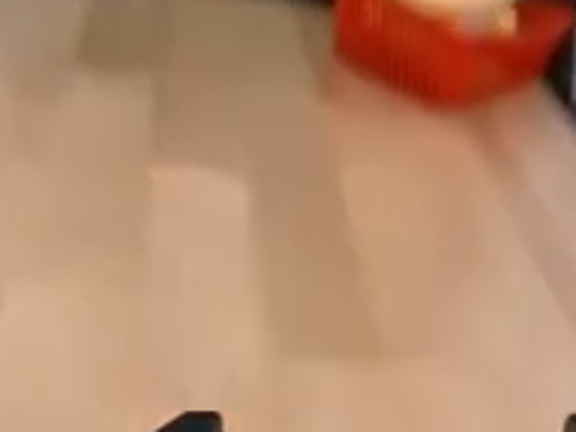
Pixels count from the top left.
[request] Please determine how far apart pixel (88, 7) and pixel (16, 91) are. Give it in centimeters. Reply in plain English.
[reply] Going straight from pixel (88, 7) to pixel (16, 91) covers 14.2 cm.
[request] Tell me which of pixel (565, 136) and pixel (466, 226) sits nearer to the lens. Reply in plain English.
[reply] Comparing how far pixel (565, 136) and pixel (466, 226) are from the camera, the nearer is pixel (466, 226).
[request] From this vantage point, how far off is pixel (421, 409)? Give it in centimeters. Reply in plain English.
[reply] From where the picture was taken, pixel (421, 409) is about 34.4 cm away.
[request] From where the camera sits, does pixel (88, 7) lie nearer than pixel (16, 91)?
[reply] No
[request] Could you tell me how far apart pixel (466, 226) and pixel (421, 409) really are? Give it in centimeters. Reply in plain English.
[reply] The Euclidean distance from pixel (466, 226) to pixel (421, 409) measures 15.6 cm.
